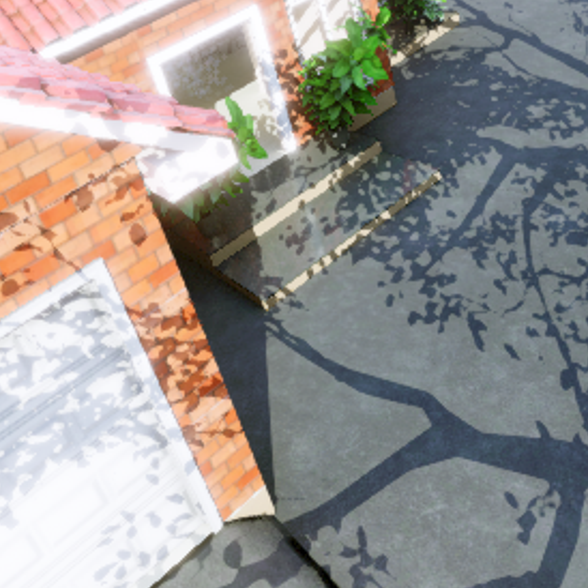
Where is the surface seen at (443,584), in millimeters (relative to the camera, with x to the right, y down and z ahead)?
(967, 1883, 5388)

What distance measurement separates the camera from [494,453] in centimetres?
602

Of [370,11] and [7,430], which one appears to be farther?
[370,11]

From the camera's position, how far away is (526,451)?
5.98 metres

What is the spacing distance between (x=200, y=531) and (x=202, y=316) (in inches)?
113

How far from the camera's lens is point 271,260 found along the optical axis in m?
8.31

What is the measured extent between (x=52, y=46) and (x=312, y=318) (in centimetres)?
404

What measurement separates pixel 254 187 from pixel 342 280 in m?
2.11

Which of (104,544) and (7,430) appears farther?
(104,544)

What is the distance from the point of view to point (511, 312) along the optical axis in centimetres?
708

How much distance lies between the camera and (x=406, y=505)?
19.2ft

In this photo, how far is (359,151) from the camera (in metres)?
9.37

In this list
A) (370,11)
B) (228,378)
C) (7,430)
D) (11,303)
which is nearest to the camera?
(11,303)

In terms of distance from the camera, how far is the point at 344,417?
660 centimetres

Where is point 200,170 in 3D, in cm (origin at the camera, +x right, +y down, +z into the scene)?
(-55, -73, 391)

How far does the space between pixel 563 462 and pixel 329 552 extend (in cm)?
189

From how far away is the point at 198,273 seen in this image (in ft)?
28.6

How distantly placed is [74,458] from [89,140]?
213 cm

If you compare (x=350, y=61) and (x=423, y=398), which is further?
(x=350, y=61)

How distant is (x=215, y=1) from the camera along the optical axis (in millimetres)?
8073

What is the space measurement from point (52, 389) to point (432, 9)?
10.9m

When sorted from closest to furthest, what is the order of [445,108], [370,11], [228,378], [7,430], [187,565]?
[7,430], [187,565], [228,378], [370,11], [445,108]

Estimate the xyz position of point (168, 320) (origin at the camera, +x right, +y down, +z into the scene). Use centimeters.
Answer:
(-84, 14, 458)
